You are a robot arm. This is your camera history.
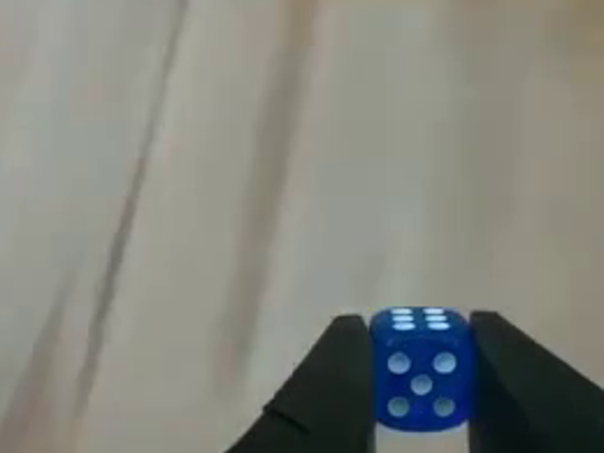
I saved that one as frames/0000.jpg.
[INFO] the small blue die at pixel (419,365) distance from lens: 4 in
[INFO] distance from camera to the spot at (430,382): 4 in
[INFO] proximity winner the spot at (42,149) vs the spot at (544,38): The spot at (42,149)
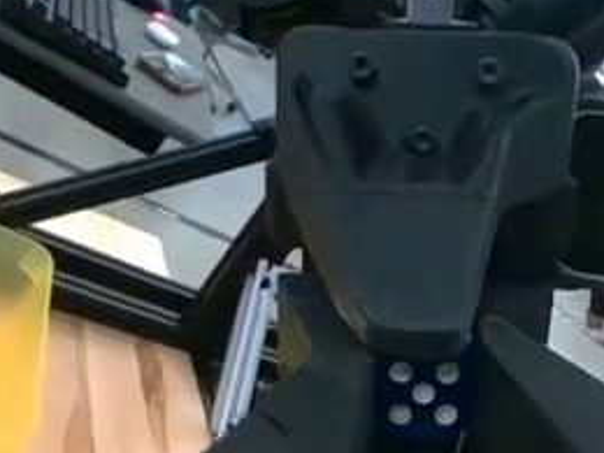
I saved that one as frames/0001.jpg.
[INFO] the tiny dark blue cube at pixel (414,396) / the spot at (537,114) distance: 3 in
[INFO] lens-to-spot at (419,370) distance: 4 in
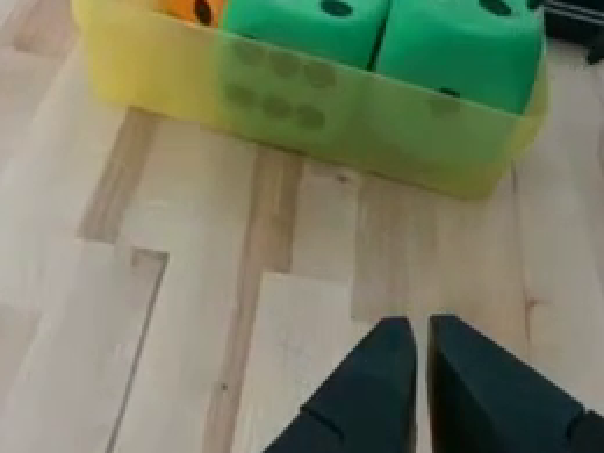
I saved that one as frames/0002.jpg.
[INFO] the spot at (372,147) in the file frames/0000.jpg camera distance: 10 in
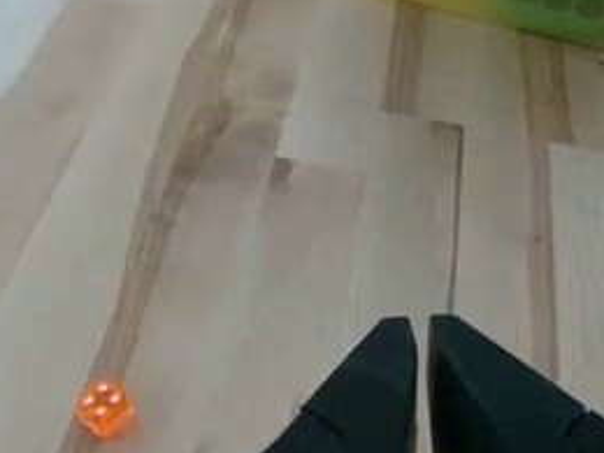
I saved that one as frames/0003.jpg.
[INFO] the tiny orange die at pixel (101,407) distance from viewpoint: 10 in
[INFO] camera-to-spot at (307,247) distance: 13 in
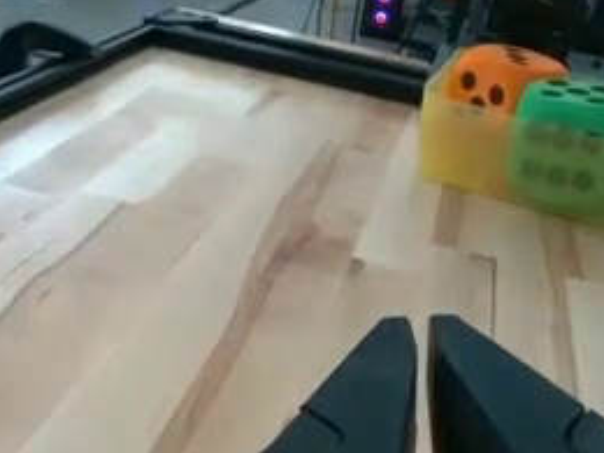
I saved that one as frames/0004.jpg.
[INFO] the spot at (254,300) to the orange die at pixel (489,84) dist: 13 in
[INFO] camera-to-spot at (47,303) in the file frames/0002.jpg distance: 13 in
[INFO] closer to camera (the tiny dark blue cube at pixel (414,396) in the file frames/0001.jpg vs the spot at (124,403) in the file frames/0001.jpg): The tiny dark blue cube at pixel (414,396) in the file frames/0001.jpg
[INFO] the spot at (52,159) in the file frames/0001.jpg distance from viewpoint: 104 in
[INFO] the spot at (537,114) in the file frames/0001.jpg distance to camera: 5 in
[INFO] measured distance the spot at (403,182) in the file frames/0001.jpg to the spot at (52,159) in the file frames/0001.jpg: 106 in
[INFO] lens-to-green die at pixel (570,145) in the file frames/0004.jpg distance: 20 in
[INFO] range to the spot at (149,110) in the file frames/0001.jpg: 36 in
